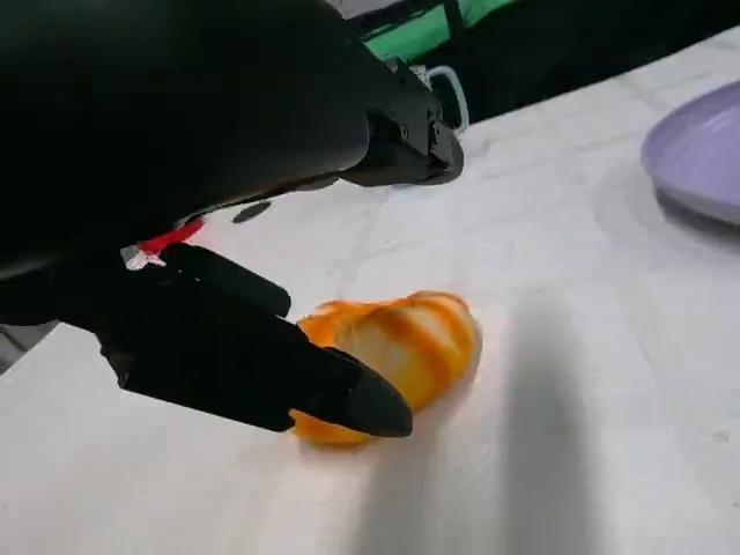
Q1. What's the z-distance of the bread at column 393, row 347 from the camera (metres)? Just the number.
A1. 0.200

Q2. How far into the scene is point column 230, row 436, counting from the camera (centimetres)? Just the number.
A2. 25.7

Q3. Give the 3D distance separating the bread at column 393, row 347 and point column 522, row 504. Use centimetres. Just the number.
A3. 7.8

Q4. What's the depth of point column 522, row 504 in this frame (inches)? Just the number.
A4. 6.5

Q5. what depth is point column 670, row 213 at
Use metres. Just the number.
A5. 0.273

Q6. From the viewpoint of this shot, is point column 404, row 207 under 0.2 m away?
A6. Nope

